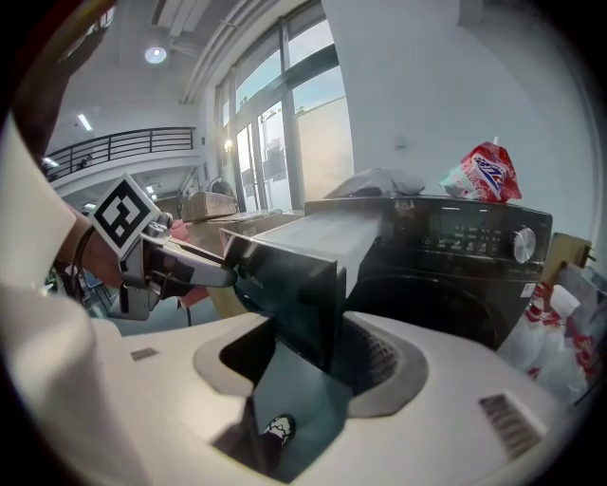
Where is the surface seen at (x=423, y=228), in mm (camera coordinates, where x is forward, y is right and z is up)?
(214, 198, 23)

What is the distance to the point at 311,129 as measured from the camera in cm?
151.4

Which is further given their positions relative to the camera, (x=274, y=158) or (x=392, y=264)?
(x=274, y=158)

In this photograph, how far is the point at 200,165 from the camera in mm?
3086

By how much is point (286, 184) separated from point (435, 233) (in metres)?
2.039

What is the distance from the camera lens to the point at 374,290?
0.871 ft

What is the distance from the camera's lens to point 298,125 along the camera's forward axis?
1.593 metres

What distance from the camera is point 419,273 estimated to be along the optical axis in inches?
8.80

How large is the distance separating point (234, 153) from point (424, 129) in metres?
3.211

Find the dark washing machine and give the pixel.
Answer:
[455,257]

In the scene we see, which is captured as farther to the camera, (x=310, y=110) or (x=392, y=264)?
(x=310, y=110)

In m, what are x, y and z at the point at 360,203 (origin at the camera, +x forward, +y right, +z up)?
(0.282, 0.103, 0.077)

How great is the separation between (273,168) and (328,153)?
955 mm

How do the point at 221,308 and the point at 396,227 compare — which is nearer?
the point at 396,227

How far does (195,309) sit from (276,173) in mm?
2052

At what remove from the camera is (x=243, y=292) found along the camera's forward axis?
0.173 meters

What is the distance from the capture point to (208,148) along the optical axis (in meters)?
2.705

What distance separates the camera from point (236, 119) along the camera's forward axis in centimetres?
220.5
